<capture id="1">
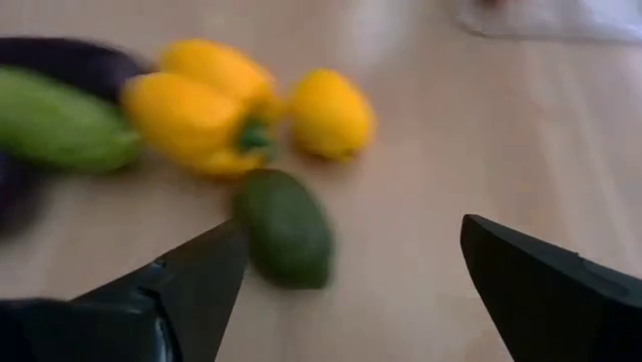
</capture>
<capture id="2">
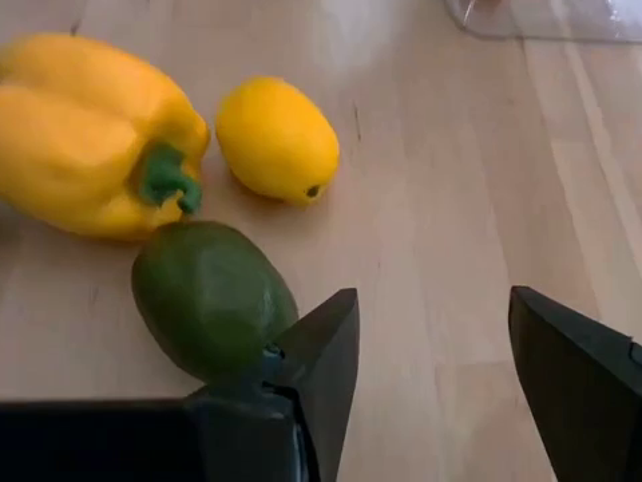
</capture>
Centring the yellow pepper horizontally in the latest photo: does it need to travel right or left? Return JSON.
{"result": "right"}
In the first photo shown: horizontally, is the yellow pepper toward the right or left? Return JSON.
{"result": "left"}
